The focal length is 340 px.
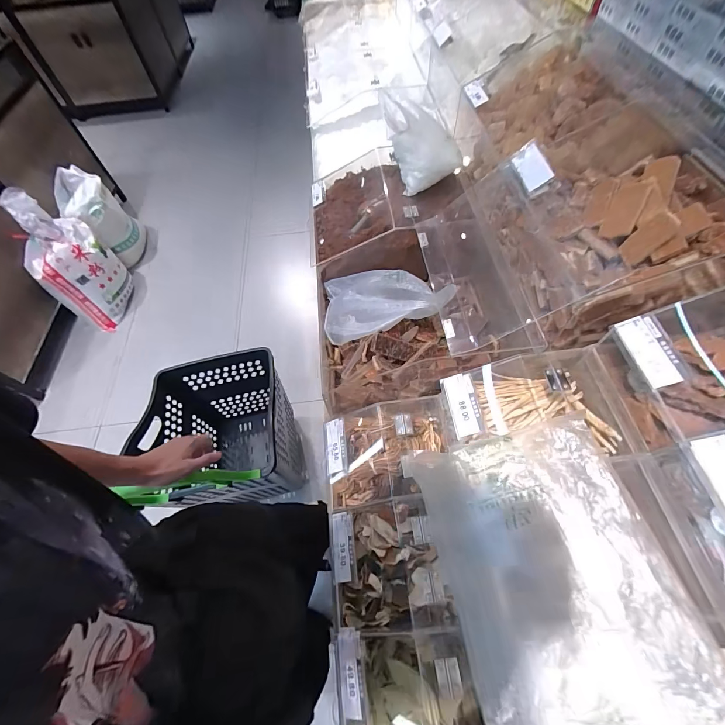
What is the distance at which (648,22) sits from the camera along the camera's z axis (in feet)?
2.067

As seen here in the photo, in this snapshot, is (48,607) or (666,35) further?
(666,35)

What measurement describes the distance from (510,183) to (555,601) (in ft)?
2.071

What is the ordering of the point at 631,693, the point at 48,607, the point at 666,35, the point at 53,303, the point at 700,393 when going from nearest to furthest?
the point at 48,607, the point at 631,693, the point at 700,393, the point at 666,35, the point at 53,303

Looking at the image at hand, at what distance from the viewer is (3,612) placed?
0.171 metres

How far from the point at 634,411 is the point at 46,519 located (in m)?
0.627

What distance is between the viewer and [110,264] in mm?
1662

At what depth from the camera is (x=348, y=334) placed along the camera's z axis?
27.42 inches

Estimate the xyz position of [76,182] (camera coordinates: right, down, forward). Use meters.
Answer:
(-1.457, -0.917, 1.713)

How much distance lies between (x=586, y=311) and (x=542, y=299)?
9.5 cm

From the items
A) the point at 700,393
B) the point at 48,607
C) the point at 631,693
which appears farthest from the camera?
the point at 700,393

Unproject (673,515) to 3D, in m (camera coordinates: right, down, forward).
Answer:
(0.386, 0.190, 0.417)

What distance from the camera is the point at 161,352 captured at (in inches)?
74.33

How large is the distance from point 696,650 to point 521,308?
0.482m

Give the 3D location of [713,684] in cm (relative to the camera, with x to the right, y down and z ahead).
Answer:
(31.9, 29.3, 30.5)

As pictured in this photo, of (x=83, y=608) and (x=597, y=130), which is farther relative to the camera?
(x=597, y=130)

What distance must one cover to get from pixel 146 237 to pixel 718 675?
2.577 m

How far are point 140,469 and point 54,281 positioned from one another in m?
1.573

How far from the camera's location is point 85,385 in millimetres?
1731

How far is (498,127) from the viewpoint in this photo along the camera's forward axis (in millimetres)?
685

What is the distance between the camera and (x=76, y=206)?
1584 millimetres

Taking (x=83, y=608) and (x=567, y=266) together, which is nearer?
(x=83, y=608)

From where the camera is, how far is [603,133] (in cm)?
62.6
